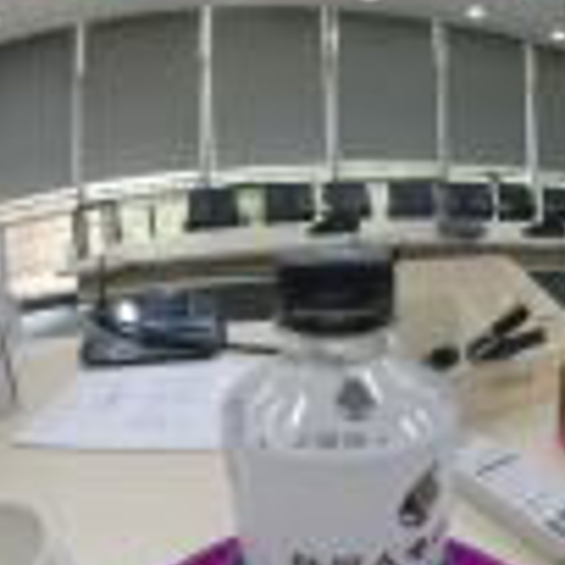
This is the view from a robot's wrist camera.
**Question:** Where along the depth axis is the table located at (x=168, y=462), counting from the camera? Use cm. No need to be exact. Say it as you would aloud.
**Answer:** Thirty-eight centimetres.

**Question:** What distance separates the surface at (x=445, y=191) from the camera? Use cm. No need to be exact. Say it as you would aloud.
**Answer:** Five hundred fourteen centimetres.

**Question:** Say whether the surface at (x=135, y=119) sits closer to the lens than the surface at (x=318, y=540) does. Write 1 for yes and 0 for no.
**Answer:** 0

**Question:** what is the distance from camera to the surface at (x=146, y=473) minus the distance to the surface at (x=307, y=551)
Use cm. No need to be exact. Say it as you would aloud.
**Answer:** Twenty-six centimetres.

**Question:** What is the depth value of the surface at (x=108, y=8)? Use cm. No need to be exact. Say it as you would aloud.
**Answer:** Four hundred eighteen centimetres.

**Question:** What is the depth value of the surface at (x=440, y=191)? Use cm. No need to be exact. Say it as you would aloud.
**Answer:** Five hundred fifteen centimetres.

